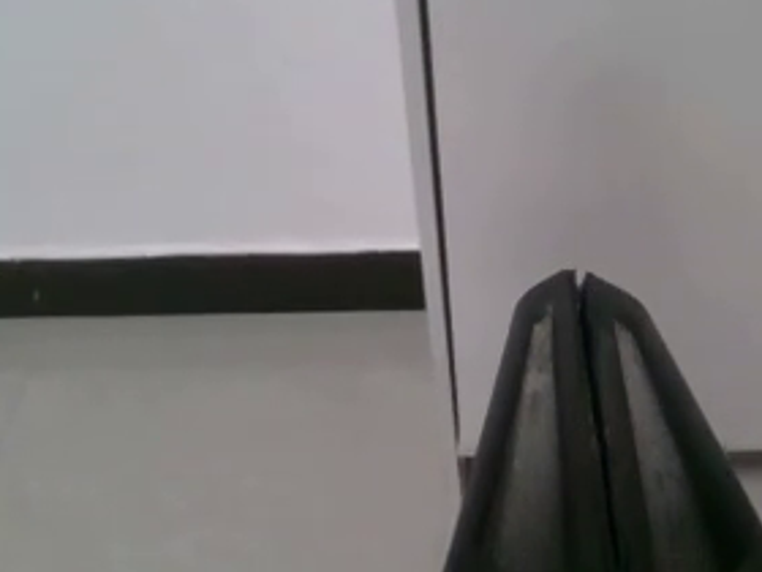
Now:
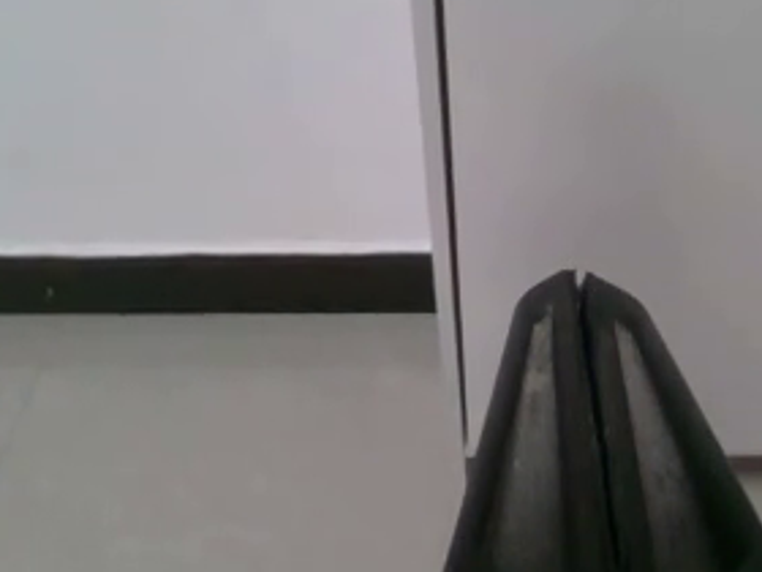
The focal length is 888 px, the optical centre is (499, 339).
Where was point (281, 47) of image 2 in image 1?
[266, 45]
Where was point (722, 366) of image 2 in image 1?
[713, 362]
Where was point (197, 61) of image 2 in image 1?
[181, 60]
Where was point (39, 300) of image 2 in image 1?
[25, 304]
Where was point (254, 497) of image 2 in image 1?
[245, 498]
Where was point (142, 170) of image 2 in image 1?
[128, 171]
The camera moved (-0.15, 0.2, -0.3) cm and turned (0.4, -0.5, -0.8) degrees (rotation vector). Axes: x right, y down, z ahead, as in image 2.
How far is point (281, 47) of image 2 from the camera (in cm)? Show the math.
Match in image 1: (266, 45)
Lens distortion: small
With the camera's turn undone = (266, 45) rotated by (-0.4, 0.5, 0.8) degrees = (279, 49)
Disparity in x = 279 − 281 = -2 px, too small to triangulate
Depth ≈ 54.1 cm
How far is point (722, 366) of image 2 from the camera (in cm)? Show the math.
Match in image 1: (713, 362)
Lens distortion: small
With the camera's turn undone = (713, 362) rotated by (-0.4, 0.5, 0.8) degrees = (721, 371)
Disparity in y = 371 − 366 = 5 px, too small to triangulate
Depth ≈ 43.2 cm
